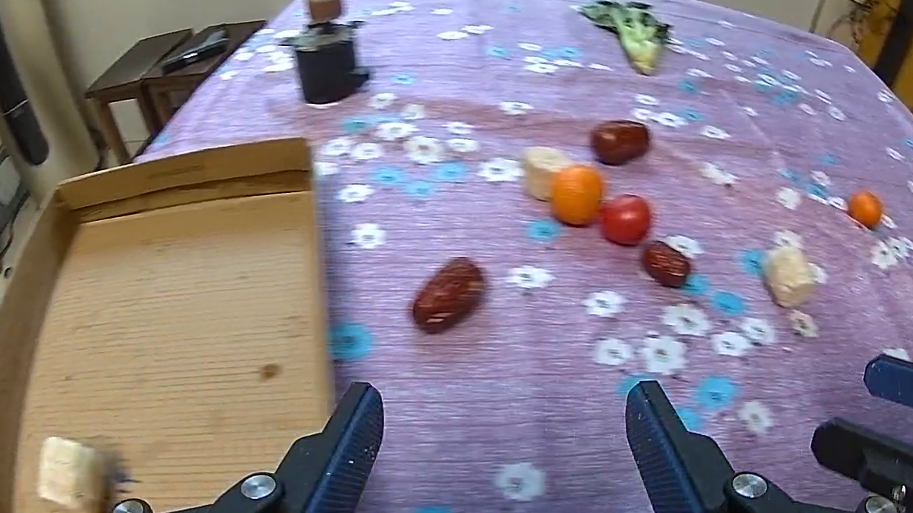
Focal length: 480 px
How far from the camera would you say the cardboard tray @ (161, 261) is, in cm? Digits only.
24.2

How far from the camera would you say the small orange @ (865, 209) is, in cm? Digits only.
31.1

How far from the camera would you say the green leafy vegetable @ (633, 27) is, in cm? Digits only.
47.9

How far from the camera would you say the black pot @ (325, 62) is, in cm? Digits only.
35.3

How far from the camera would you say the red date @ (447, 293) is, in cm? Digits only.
23.2

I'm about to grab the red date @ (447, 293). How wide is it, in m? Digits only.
0.026

